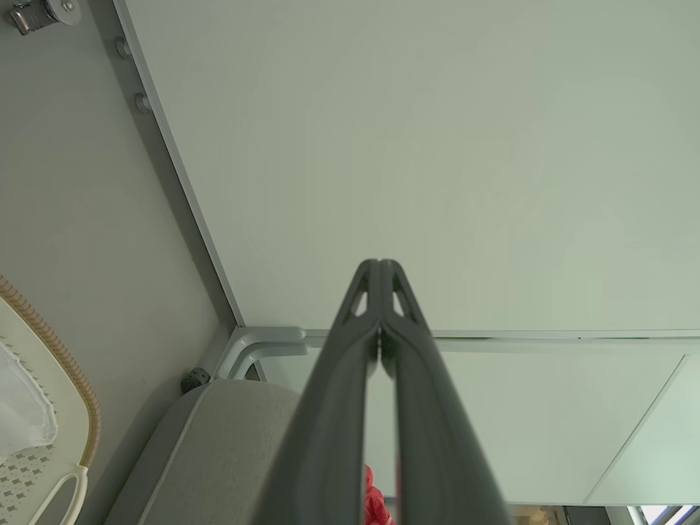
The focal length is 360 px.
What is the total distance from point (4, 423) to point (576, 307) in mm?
992

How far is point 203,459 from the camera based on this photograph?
60.5cm

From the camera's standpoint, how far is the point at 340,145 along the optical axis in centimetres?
63.3

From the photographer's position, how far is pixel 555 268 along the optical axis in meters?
0.731

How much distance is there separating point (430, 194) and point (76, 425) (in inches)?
24.47

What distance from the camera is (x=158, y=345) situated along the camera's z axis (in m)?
0.752

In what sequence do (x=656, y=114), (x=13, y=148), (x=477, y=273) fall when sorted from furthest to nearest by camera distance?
(x=477, y=273) → (x=656, y=114) → (x=13, y=148)

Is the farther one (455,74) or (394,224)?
(394,224)

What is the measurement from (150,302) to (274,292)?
263 millimetres

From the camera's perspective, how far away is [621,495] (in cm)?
128.3

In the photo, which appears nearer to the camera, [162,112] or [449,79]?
[449,79]

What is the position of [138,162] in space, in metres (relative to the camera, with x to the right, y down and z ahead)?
(-0.404, -0.191, 0.686)

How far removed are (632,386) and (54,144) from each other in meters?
1.353

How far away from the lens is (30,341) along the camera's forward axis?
370 millimetres

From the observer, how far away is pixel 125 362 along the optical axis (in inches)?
26.11

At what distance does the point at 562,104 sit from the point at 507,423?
932 mm

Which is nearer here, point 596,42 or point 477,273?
point 596,42

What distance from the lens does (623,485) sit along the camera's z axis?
123.6 cm

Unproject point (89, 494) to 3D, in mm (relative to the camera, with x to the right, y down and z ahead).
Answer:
(-425, 379, 588)

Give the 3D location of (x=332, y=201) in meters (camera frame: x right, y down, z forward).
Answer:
(-0.031, -0.122, 0.704)

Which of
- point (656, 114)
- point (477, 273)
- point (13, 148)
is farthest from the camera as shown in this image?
point (477, 273)

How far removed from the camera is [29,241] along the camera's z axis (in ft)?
1.606

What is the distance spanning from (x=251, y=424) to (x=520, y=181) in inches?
25.81
